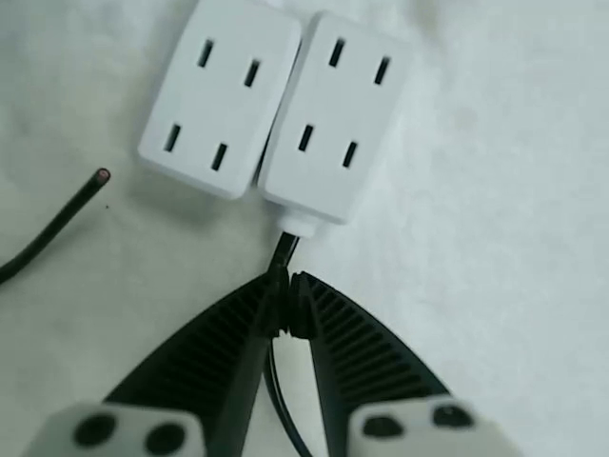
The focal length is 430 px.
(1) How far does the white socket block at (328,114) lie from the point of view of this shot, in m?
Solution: 0.108 m
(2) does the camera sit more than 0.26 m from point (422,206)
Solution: nope
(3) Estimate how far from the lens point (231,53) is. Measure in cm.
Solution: 10.6 cm
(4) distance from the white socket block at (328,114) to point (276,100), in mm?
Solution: 14 mm
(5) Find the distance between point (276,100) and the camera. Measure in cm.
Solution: 10.9 cm
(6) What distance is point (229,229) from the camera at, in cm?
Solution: 13.2 cm
